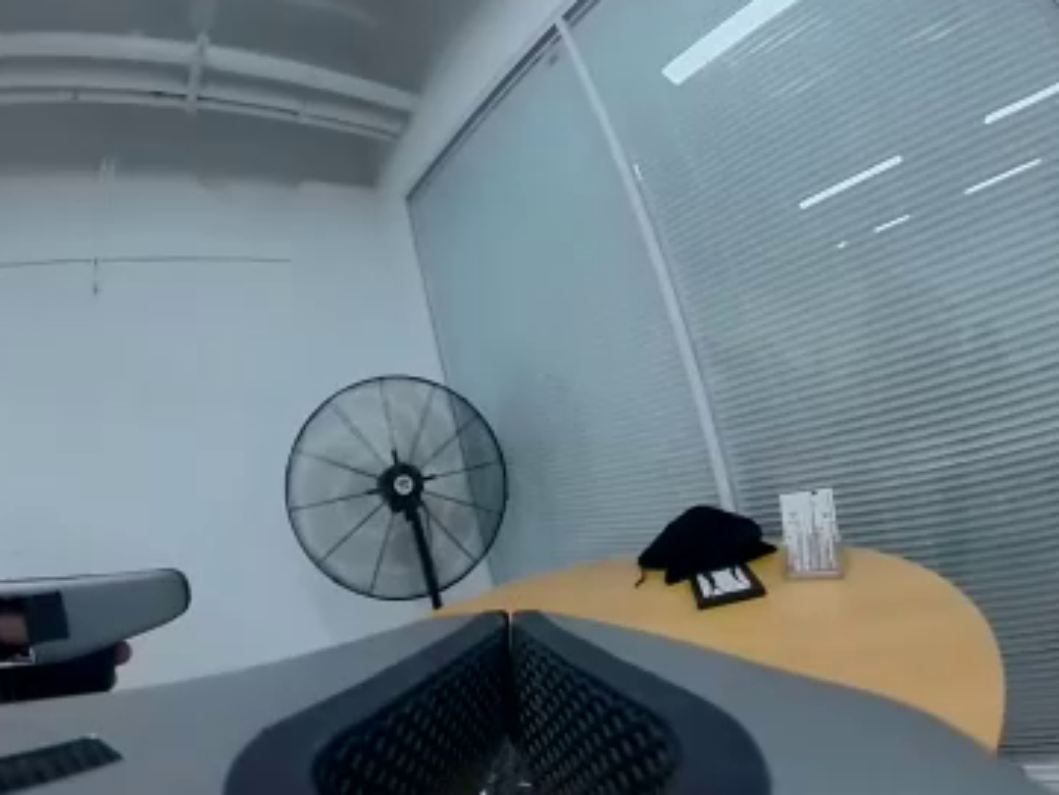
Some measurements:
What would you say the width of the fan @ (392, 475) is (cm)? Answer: 74.6 centimetres
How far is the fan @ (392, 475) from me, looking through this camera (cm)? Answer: 149.8 centimetres
